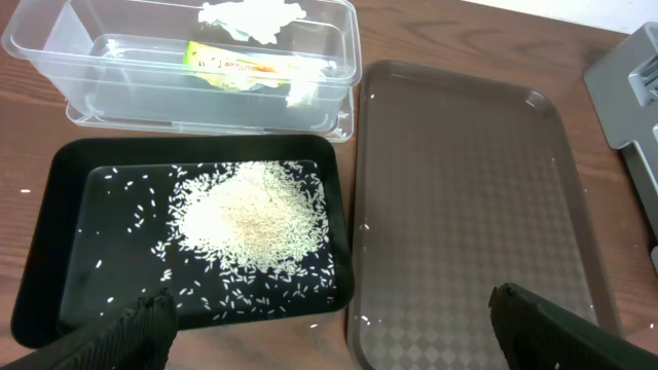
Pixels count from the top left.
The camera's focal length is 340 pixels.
I need to move sideways to line up with the brown tray located at (471, 219), and the move is 167 millimeters right.
The axial distance from the jaws to the black tray located at (83, 236) is 192 millimeters.
Only counting the approach direction, the brown tray located at (471, 219) is forward of the fingertip plane by 270 millimeters.
From the hand's current position, the black tray located at (83, 236) is to the left.
